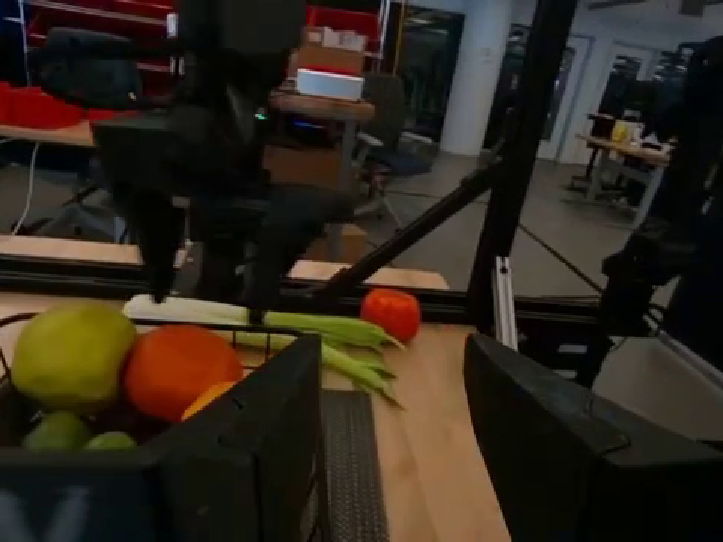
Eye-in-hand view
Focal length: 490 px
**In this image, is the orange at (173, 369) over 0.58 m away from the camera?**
no

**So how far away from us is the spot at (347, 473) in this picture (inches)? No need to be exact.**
16 in

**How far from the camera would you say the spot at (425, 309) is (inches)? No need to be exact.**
27 in

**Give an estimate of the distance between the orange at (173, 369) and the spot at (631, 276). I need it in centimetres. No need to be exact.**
65 cm

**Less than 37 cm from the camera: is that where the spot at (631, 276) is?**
no

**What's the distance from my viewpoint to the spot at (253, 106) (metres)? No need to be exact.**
0.30 m

